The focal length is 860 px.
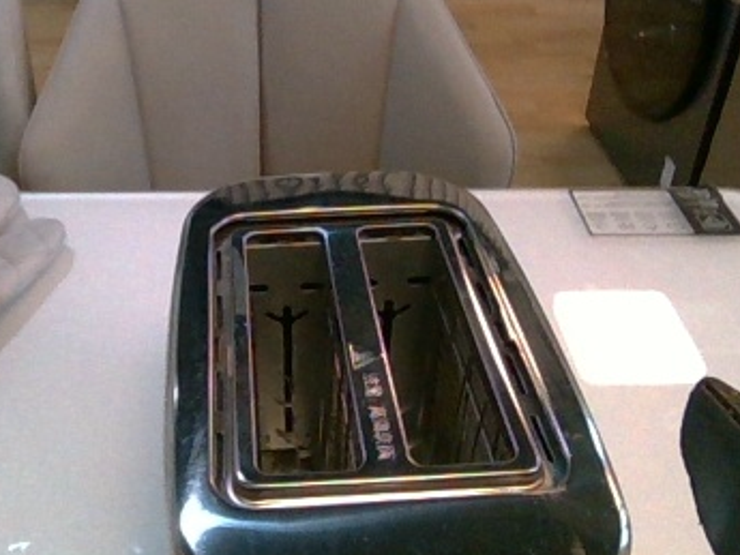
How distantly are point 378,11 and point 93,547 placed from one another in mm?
621

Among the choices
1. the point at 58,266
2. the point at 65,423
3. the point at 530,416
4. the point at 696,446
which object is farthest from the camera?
the point at 58,266

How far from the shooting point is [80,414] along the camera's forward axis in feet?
1.805

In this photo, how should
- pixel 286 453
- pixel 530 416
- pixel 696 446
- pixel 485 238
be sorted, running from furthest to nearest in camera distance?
pixel 286 453 → pixel 485 238 → pixel 530 416 → pixel 696 446

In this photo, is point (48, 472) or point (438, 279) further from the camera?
point (48, 472)

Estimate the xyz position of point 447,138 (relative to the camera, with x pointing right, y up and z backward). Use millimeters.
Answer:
(77, 142, -876)

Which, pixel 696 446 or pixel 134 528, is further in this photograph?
pixel 134 528

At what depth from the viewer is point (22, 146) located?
0.798 meters

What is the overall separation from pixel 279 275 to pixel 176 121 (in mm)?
521

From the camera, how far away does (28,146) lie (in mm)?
792

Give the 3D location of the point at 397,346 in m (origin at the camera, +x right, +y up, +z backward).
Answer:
(0.013, -0.035, -0.453)

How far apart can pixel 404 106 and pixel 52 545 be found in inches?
23.03

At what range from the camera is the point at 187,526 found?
26.9cm

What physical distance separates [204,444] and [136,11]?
65.7 cm

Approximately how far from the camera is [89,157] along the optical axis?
2.694ft

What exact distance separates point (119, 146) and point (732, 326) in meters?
0.577

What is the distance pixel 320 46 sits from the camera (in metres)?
0.895

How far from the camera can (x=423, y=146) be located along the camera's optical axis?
894 millimetres

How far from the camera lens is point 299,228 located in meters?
0.406

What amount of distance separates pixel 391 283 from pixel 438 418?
0.238 feet

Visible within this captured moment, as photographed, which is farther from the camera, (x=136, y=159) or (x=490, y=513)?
(x=136, y=159)

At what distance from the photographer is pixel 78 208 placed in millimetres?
744

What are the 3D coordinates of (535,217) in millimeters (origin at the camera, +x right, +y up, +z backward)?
(143, 54, -773)
